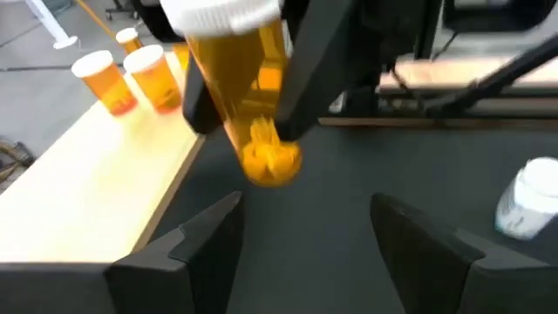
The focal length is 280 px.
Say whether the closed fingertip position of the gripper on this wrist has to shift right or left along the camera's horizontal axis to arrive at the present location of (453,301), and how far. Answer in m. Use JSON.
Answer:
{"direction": "right", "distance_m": 0.029}

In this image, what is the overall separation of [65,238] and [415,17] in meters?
0.30

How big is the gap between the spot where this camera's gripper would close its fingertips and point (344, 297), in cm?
24.7

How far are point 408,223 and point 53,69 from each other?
13.795 ft

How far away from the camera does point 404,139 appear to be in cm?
44.3

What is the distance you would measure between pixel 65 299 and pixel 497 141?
50.6cm

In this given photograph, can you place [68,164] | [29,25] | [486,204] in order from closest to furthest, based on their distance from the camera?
[68,164]
[486,204]
[29,25]

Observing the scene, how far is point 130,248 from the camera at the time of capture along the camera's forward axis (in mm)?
226

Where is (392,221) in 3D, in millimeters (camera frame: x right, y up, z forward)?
(35, -19, 88)

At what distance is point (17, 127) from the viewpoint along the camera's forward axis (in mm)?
2433

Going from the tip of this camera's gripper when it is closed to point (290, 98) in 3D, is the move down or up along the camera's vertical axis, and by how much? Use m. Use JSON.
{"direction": "up", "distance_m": 0.035}

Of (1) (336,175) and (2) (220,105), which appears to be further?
(1) (336,175)

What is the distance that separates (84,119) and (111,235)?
8.38 inches

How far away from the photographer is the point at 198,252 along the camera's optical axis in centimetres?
6.5

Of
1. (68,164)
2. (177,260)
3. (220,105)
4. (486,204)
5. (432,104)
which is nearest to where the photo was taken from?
(177,260)

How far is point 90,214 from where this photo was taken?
0.847ft

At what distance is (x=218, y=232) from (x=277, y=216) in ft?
1.06

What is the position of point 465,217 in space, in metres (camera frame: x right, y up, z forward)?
(0.225, -0.070, 0.343)

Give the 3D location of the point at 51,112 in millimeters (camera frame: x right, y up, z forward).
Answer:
(-2073, 424, 2515)

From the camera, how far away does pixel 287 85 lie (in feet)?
0.24

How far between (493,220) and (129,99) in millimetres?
474

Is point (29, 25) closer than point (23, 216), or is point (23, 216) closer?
point (23, 216)

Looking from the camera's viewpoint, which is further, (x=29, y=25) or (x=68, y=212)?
(x=29, y=25)

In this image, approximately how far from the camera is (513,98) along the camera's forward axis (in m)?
0.44

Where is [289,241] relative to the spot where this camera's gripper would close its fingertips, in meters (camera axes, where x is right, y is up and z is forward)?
(0.000, -0.086, 0.257)

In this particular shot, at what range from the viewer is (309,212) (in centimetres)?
38.8

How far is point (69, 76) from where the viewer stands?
2979 mm
